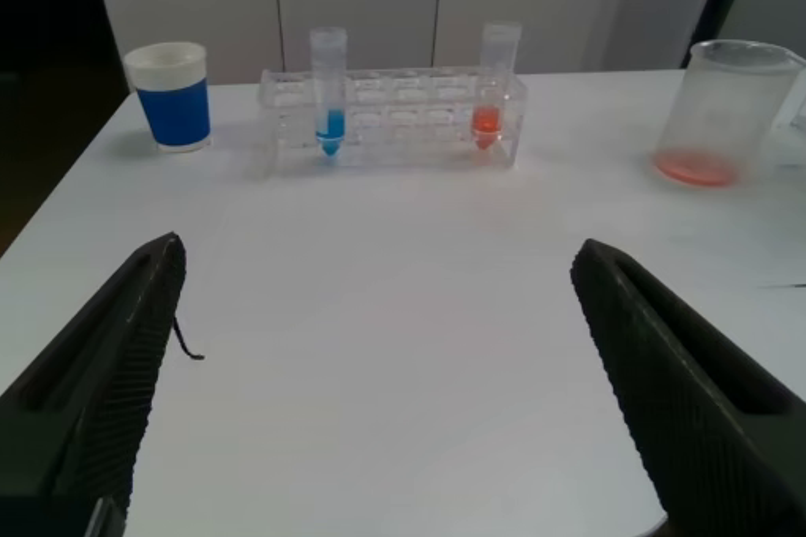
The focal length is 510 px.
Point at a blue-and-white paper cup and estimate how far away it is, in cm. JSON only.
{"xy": [166, 67], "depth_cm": 46.3}
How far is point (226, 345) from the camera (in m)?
0.325
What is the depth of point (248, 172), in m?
0.490
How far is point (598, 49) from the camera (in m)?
1.083
